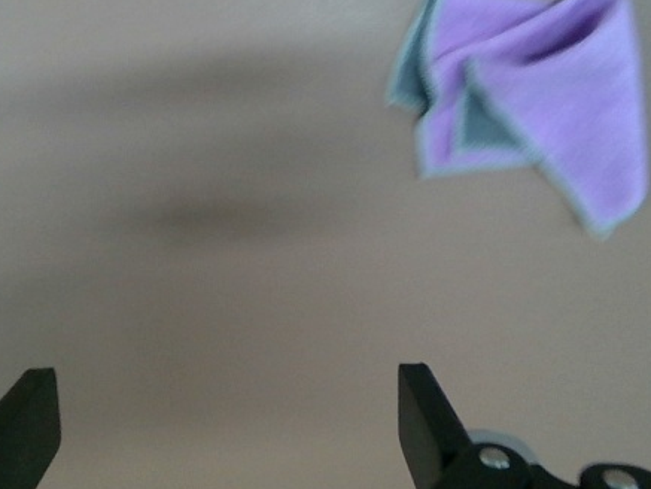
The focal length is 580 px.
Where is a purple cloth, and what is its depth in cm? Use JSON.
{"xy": [514, 79], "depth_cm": 37.2}
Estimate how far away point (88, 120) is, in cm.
40.7
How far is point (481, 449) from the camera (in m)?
0.108
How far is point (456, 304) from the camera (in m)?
0.426
